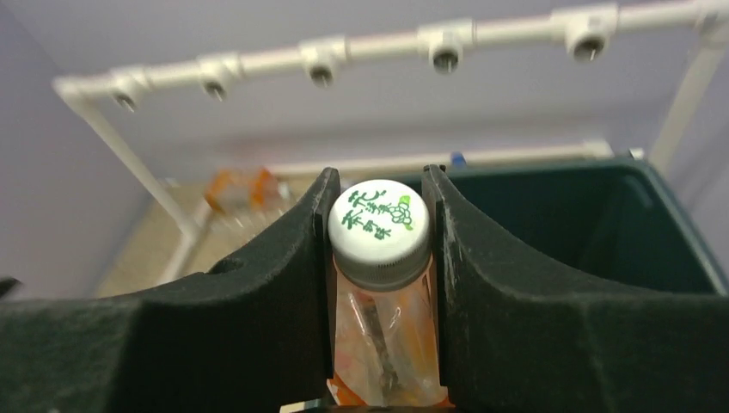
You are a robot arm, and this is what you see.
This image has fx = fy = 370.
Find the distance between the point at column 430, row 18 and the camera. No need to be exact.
about 502 millimeters

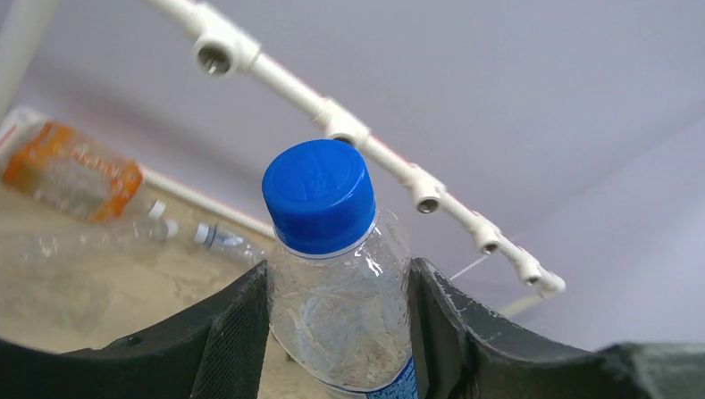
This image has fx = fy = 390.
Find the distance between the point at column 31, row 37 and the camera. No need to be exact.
about 347 millimeters

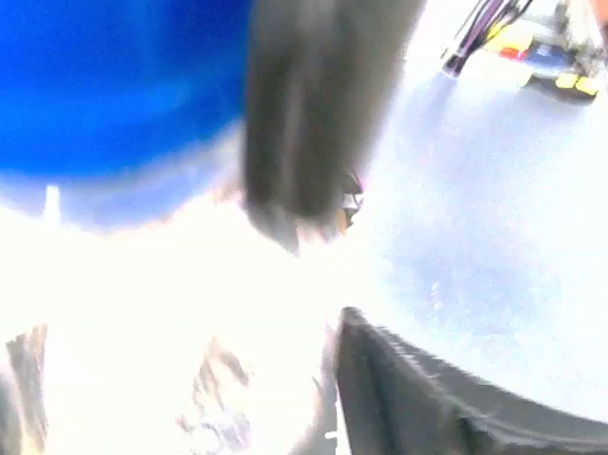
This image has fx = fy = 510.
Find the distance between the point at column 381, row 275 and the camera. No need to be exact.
about 567 millimeters

